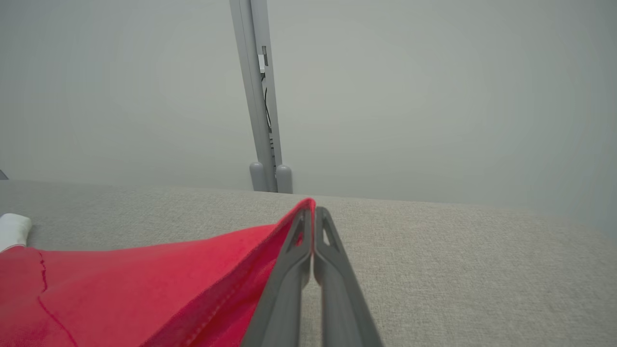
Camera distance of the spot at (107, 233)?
0.247 metres.
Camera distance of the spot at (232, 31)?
0.462 metres.
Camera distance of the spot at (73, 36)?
0.500 metres.
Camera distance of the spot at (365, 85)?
0.474 metres.
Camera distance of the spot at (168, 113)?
0.582 metres.
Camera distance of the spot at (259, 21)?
0.442 metres.
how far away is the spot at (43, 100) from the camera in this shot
0.603 metres.
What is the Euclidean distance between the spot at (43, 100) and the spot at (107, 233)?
0.677 metres.
